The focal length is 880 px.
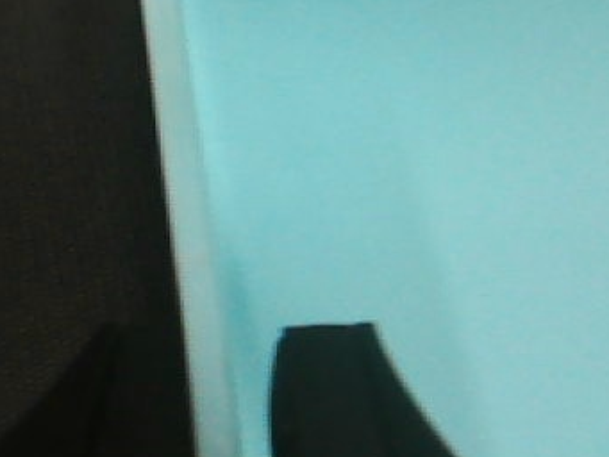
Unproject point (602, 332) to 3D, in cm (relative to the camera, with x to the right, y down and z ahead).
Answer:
(6.6, 2.2, 21.3)

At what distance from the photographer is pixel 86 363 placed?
0.10m

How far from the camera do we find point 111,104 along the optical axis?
0.23 meters

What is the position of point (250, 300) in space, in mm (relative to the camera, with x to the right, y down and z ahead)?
(-12, 16, 204)

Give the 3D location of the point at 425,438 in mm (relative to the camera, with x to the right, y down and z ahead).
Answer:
(11, 19, 89)

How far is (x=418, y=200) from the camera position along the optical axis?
0.21m

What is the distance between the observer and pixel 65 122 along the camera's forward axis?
0.23 meters

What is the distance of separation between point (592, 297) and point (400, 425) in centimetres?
13.5

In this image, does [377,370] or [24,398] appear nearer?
[377,370]

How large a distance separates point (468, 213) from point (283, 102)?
0.160ft

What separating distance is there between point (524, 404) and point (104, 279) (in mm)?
100

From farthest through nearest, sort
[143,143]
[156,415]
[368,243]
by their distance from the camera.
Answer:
[143,143]
[368,243]
[156,415]

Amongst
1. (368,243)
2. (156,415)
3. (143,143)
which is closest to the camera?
(156,415)

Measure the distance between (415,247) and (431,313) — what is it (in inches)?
0.58

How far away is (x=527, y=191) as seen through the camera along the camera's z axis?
213 mm

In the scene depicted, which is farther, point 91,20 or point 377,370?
point 91,20

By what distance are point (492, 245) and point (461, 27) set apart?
0.05 meters

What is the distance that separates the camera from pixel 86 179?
22.5 cm

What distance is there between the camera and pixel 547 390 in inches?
8.27

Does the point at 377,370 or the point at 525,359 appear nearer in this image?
the point at 377,370

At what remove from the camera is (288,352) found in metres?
0.10

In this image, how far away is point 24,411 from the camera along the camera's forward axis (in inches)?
8.46

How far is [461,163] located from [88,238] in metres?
0.09
